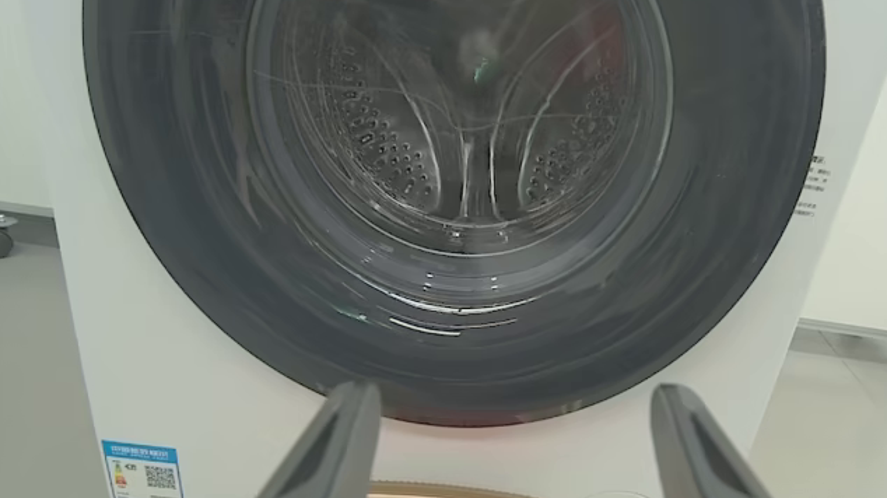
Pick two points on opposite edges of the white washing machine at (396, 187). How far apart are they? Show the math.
True size ≈ 55.6 cm
Edges: (52, 187), (841, 187)
Size in pixels = 841 - 52 = 789 px
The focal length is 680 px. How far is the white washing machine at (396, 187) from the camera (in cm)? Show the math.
Depth = focal length * true size / size in pixels = 680 * 55.6 / 789 = 47.9 cm
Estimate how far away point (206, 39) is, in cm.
41.6
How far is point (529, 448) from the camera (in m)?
0.59
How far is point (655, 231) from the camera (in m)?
0.47
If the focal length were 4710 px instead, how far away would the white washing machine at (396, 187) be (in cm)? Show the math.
Depth = focal length * true size / size in pixels = 4710 * 55.6 / 789 = 331.9 cm
